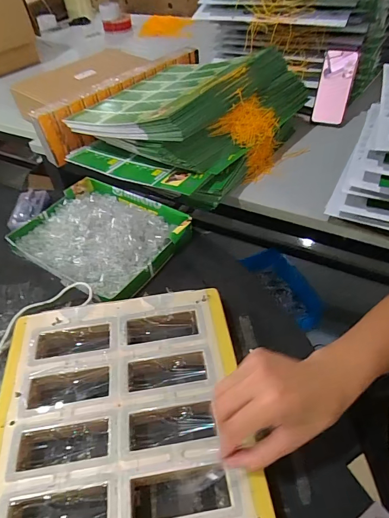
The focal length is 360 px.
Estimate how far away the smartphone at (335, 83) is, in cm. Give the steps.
Opposite edges: (343, 50), (326, 124)
Actual span across the line of sight ≈ 18.0 cm
Apparent span = √((343 - 326)² + (124 - 50)²) = 76 px
Depth = focal length · actual span / apparent span = 360 · 18.0 / 76 = 85.3 cm
